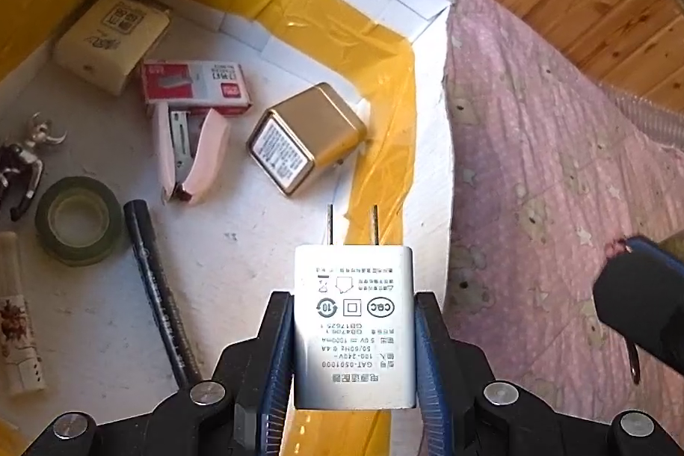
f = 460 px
Q: What's the z-distance of the box from the camera? A rough figure will do.
A: 218 millimetres.
Q: open gripper how much for the white charger? A rough figure will do.
A: 29 millimetres.
Q: Depth reading at the white charger? A rough figure will do.
A: 108 millimetres.
